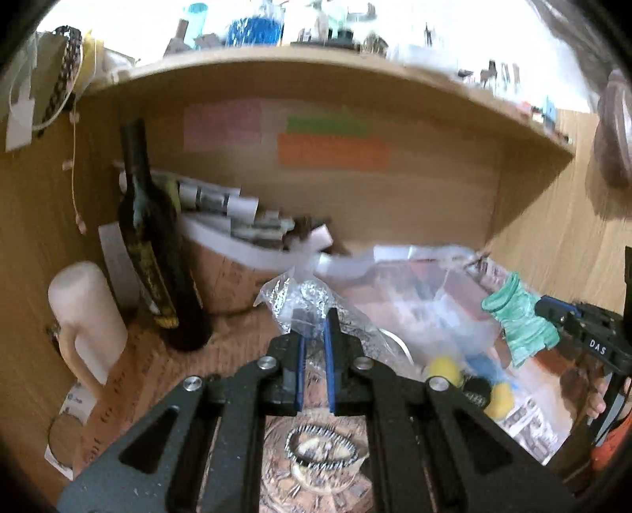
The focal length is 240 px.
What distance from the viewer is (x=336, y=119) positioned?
1.250 feet

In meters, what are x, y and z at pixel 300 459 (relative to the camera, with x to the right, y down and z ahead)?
(-0.014, 0.182, 0.158)

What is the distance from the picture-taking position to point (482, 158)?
42.9cm

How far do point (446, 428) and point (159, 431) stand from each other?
0.082 metres

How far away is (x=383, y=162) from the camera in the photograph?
0.425m

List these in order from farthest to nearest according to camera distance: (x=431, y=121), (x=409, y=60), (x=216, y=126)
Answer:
(x=431, y=121) → (x=216, y=126) → (x=409, y=60)

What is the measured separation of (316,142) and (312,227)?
153mm

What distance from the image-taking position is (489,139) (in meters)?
0.406

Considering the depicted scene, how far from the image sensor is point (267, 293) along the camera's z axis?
0.138m

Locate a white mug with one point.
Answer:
[87, 315]

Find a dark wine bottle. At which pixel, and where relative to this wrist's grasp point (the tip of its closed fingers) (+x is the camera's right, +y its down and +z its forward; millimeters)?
(158, 252), offset (-169, -38, 90)

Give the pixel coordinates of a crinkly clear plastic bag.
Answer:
(312,300)

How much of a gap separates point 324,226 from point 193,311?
0.244m

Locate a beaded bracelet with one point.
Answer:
(321,450)

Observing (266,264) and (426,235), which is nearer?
(266,264)

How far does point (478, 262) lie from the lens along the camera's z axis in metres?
0.531

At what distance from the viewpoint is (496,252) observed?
1.588 ft

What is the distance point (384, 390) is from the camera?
0.208 feet

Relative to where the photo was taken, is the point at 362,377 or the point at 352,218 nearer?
the point at 362,377

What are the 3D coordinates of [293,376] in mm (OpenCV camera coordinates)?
(-8, 42, 75)

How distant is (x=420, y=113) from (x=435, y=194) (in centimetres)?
17.9
